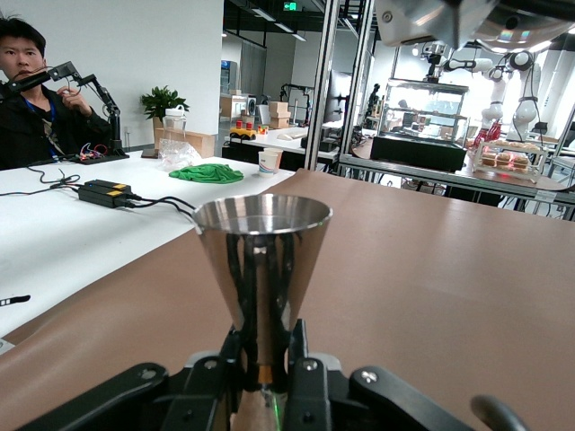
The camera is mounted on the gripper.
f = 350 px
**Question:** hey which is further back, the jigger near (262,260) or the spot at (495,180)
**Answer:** the spot at (495,180)

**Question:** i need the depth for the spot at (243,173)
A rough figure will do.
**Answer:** ~128 centimeters

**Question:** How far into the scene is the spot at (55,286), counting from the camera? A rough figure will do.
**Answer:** ~49 centimeters

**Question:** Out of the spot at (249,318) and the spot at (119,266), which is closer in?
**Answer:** the spot at (249,318)

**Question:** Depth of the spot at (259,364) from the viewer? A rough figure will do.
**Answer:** ~12 centimeters

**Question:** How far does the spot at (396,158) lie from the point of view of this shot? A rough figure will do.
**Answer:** ~191 centimeters

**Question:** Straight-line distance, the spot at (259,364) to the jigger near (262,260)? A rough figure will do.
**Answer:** ~5 centimeters

